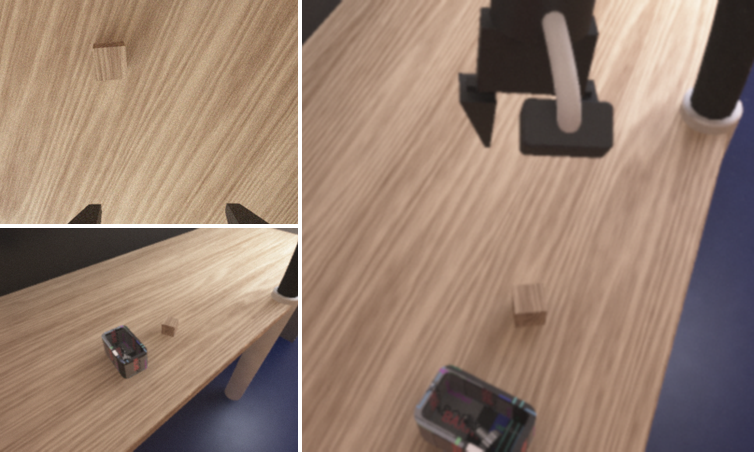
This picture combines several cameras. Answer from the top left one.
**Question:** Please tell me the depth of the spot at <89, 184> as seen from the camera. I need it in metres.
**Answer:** 0.449 metres.

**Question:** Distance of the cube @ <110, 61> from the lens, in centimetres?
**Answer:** 35.5 centimetres.

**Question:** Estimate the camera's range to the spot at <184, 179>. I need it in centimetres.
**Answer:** 46.8 centimetres.

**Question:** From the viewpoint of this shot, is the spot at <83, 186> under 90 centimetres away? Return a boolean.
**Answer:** True

